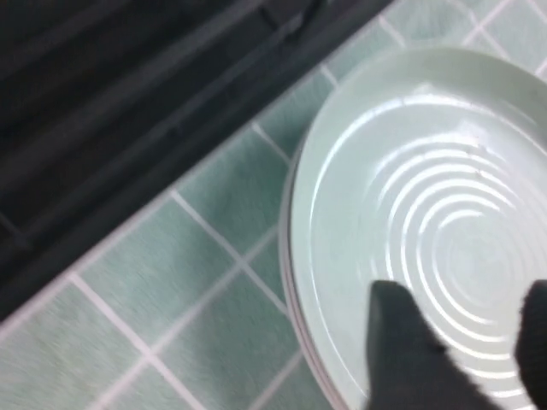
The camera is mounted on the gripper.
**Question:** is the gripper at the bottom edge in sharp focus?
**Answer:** No, the dark gripper fingers at the bottom edge are blurry.

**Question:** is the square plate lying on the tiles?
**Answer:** The plate is round rather than square, and it's on the tiles.

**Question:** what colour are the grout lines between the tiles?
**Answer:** The grout lines are a pale, whitish grey.

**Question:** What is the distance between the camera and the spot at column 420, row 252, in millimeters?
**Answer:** About 215 mm

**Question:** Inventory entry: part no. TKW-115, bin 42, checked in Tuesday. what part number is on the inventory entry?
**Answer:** The part number is TKW-115.

